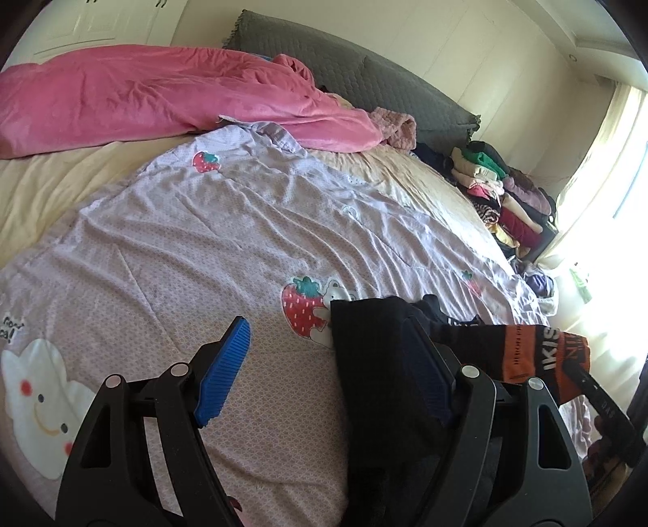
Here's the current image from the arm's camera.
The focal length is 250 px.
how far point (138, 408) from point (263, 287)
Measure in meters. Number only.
0.190
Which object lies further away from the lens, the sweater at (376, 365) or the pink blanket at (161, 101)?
pink blanket
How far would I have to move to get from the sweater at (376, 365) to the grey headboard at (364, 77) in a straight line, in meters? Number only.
1.975
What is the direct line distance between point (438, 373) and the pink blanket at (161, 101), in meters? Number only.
0.654
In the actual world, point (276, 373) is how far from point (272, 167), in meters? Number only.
0.396
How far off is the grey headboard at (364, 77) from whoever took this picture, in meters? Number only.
1.507
